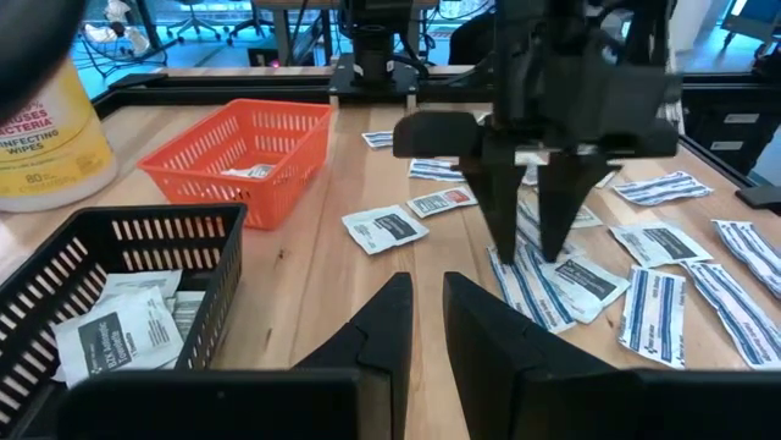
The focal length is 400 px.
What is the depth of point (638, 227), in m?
0.326
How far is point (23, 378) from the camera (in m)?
0.204
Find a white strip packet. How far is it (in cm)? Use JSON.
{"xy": [652, 318], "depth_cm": 25.1}
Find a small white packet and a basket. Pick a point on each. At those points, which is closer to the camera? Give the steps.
Small white packet: at (383, 227), depth: about 32.9 cm
Basket: at (256, 132), depth: about 42.9 cm
Compare the depths: 32.9 < 42.9
Answer: small white packet
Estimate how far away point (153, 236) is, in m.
0.266
